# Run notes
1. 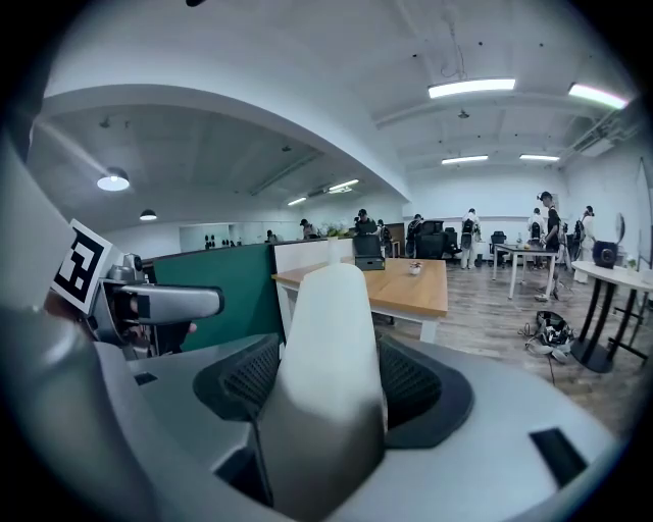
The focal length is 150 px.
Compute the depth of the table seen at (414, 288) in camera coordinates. about 0.61 m
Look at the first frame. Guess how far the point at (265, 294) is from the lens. about 1.02 m
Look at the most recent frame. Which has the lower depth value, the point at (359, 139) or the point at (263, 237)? the point at (359, 139)
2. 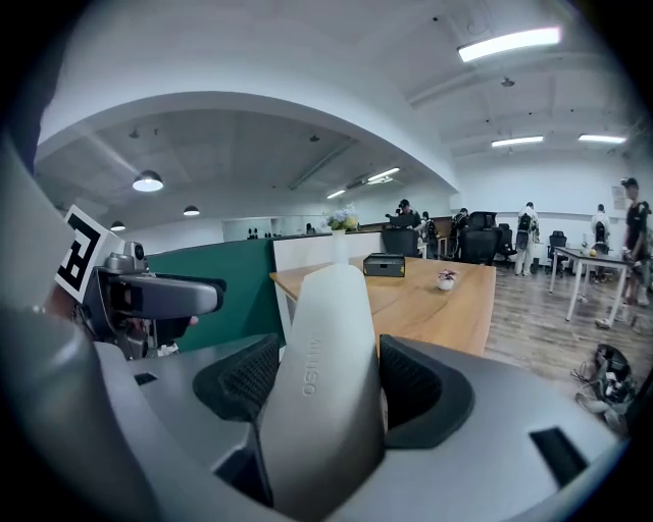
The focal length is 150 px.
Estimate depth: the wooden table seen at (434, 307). about 0.38 m
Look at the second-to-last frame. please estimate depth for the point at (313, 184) about 5.56 m
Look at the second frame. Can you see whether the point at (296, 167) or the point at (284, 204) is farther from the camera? the point at (284, 204)
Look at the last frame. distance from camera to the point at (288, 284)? about 0.69 m
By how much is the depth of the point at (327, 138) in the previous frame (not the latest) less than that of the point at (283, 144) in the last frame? 1.65 m
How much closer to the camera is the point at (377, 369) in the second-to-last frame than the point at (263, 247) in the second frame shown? 0.86 m
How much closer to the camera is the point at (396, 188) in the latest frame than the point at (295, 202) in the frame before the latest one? 1.22 m
